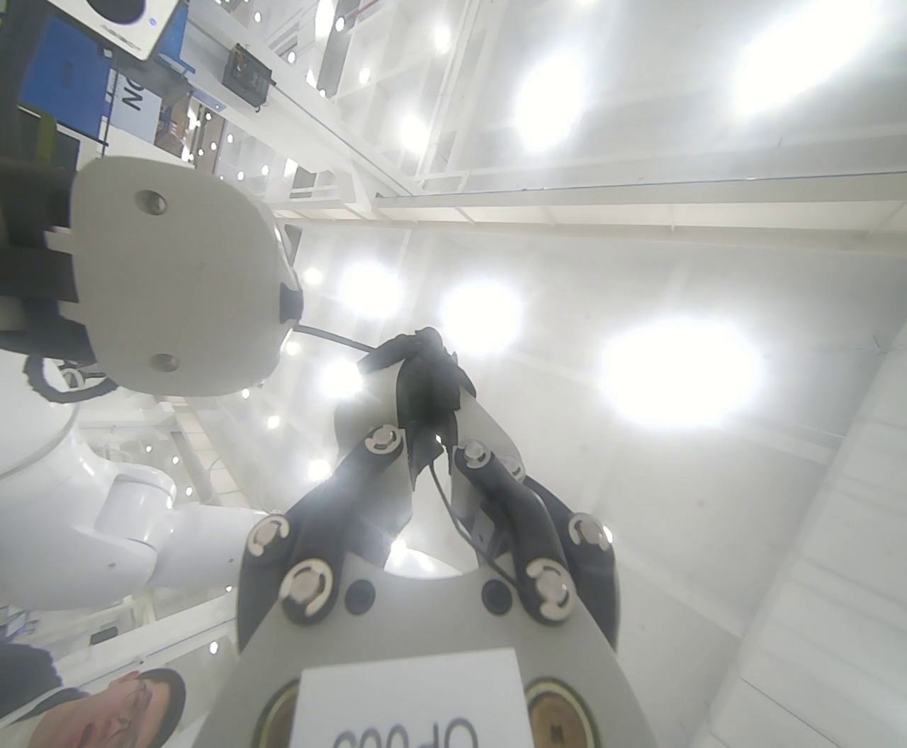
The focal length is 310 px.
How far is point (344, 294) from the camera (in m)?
6.18
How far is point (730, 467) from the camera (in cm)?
390.3
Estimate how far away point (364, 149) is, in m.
5.18
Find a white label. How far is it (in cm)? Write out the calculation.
Pixel: (366, 702)
Opposite edges: (297, 698), (524, 698)
Apparent span = 524 − 297 = 227 px
True span ≈ 3.7 cm
Depth = focal length × true span ÷ apparent span = 310 × 3.7 ÷ 227 = 5.1 cm
